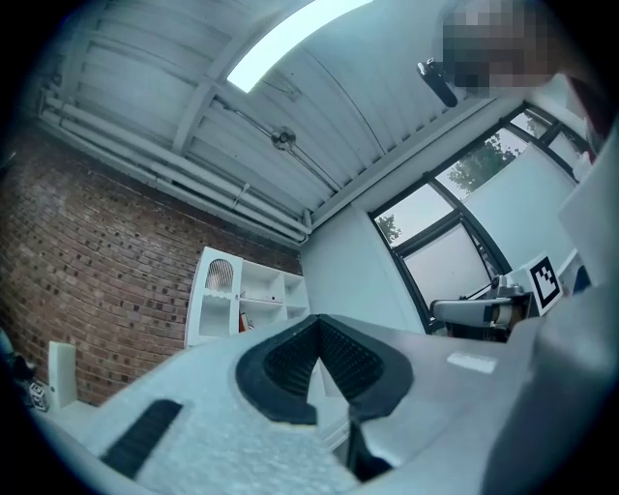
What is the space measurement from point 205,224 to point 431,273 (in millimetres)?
2420

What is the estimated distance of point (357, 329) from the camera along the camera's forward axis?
0.285ft

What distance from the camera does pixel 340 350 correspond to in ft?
0.269

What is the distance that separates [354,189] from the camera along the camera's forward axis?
5.857 ft

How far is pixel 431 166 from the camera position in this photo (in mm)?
1441

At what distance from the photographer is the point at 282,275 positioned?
1.381 m

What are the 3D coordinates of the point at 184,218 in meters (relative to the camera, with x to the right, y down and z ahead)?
(-1.270, -0.260, 1.162)

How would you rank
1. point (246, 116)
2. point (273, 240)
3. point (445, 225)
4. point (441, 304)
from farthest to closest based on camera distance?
point (273, 240) > point (445, 225) > point (246, 116) > point (441, 304)

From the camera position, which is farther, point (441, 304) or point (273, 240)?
point (273, 240)

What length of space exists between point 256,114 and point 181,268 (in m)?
1.535

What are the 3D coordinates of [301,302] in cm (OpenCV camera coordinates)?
(-11.5, 59.2, 145.0)

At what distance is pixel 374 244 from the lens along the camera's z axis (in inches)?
58.13

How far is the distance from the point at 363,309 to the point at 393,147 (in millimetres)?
1958

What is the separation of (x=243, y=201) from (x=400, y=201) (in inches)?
77.29

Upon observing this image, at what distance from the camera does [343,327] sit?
9.2cm

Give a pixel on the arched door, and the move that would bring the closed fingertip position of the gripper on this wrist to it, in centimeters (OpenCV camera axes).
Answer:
(221,275), offset (-66.5, 16.5, 84.0)

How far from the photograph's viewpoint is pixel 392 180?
160.9 cm

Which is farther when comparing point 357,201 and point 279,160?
point 357,201
